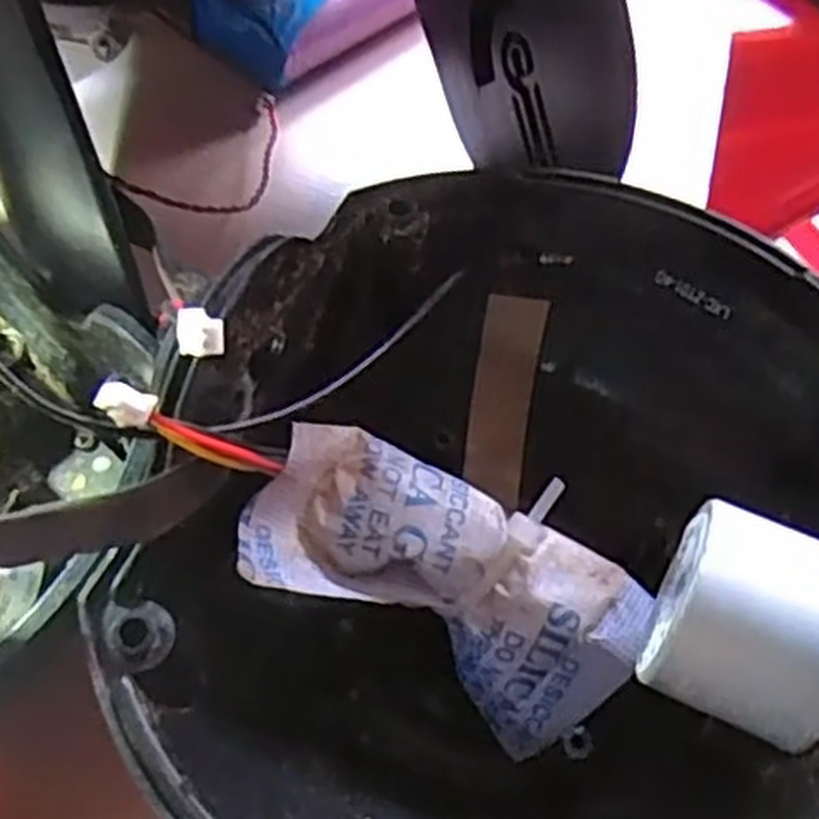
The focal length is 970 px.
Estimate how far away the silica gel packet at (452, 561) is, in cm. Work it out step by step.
Opposite edges: (289, 449), (632, 675)
True size ~ 5.8 cm
Apparent size = sqrt((632 - 289)**2 + (675 - 449)**2) = 411 px
Distance = focal length * true size / apparent size = 970 * 5.8 / 411 = 13.7 cm
